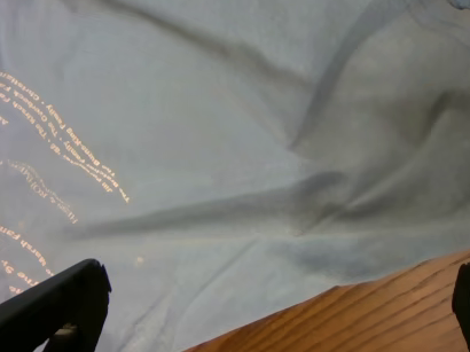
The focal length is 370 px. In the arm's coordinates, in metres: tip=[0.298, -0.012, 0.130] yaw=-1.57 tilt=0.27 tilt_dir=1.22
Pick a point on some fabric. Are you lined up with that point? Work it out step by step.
Fabric: at (255, 117)
Spot straight below the gripper: (342, 128)
Error right in the image ~ -0.055 m
Error up in the image ~ 0.002 m
Image right, in the arm's axes = (cos(yaw), sin(yaw)) = (cos(-1.57), sin(-1.57)) = (0.001, -1.000)
Image up, in the arm's axes = (-sin(yaw), cos(yaw)) = (1.000, 0.001)
Move = error right * image right + error up * image up = -0.055 * (0.001, -1.000) + 0.002 * (1.000, 0.001) = (0.002, 0.055) m
Goal = tip + move = (0.298, -0.012) + (0.002, 0.055) = (0.300, 0.043) m
Distance to move = sqrt(0.002**2 + 0.055**2) = 0.055 m
Lined up (within 0.02 m)? 0.055 >= 0.02, so no
